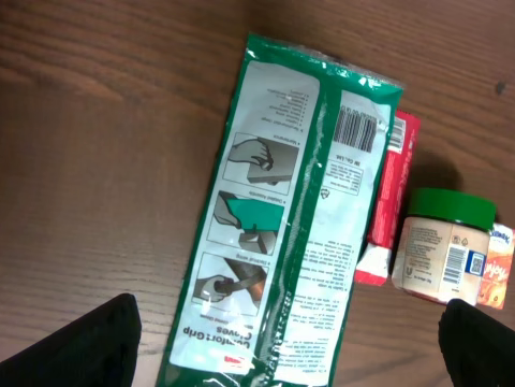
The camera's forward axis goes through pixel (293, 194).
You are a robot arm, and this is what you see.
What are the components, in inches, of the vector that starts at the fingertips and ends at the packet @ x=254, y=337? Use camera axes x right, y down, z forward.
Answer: (-1.1, 2.9, 6.6)
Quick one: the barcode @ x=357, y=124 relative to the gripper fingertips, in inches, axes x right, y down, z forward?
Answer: (2.1, -3.6, 7.7)
